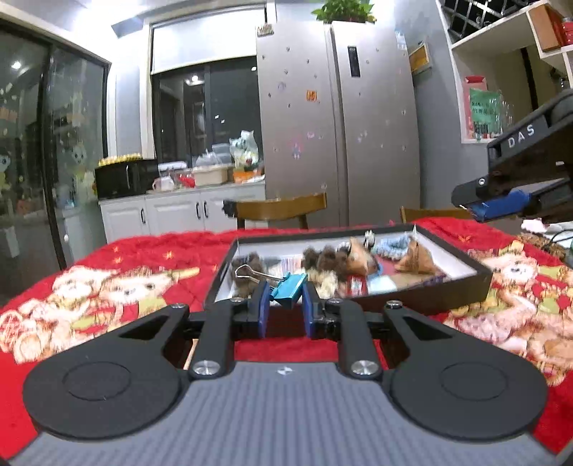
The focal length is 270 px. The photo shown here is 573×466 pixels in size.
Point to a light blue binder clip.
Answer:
[290,286]

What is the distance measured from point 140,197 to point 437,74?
213.6 cm

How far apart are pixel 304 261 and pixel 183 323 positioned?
270 millimetres

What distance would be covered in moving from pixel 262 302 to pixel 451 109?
59.02 inches

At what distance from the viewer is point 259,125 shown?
213.8cm

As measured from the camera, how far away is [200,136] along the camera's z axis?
2167mm

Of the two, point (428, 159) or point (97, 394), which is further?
point (428, 159)

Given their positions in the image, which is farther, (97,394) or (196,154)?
(196,154)

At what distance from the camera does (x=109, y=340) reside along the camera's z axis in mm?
63

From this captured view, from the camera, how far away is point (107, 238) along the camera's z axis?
6.064ft

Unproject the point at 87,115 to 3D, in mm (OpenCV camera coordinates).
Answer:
(-1711, -941, 1689)

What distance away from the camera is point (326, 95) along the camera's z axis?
4.389 ft

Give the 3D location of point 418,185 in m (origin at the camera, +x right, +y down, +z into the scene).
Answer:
(0.786, -0.242, 1.463)

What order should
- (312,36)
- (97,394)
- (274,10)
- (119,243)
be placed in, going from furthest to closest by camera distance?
(274,10)
(312,36)
(119,243)
(97,394)

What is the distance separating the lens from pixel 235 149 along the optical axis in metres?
1.98

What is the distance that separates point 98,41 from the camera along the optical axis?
1.50 metres

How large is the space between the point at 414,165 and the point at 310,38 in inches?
37.89

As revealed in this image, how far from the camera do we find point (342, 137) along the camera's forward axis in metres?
1.40
